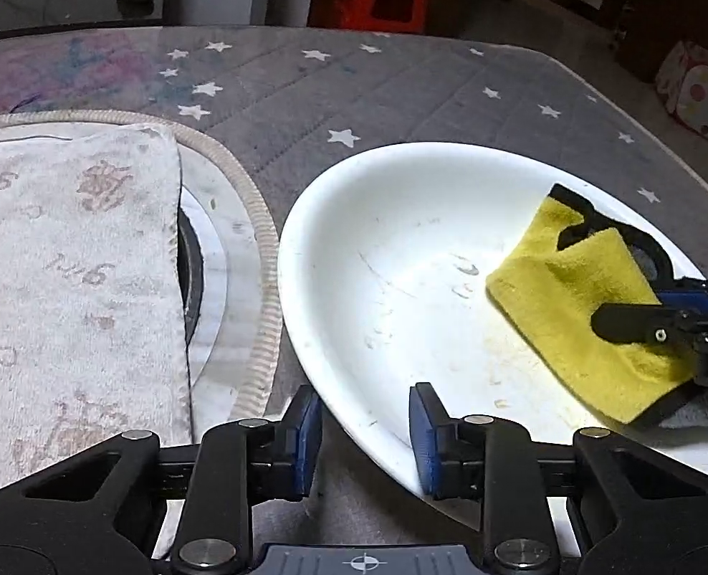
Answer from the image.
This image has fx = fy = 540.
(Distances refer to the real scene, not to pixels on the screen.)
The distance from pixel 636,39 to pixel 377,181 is one hundred sixty-one inches.
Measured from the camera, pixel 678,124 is one hundred ten inches away.
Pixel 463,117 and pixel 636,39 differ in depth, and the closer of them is pixel 463,117.
